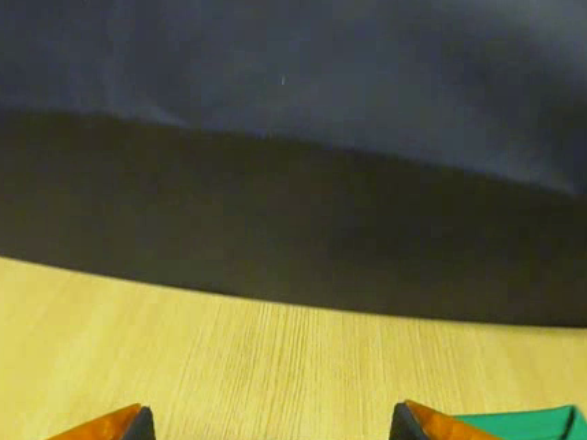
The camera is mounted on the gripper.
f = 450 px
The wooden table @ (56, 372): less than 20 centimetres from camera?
No.
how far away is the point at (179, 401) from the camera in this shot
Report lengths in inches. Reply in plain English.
The camera sees the point at (179, 401) at a depth of 9.8 inches.
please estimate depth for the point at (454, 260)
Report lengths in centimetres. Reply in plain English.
The range from the camera to the point at (454, 260) is 27.8 centimetres.
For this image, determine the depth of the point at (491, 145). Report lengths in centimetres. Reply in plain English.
The depth of the point at (491, 145) is 23.0 centimetres.
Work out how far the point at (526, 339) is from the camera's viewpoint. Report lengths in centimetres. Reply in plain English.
From where the picture was taken, the point at (526, 339) is about 32.5 centimetres away.
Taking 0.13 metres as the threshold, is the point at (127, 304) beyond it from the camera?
Yes.
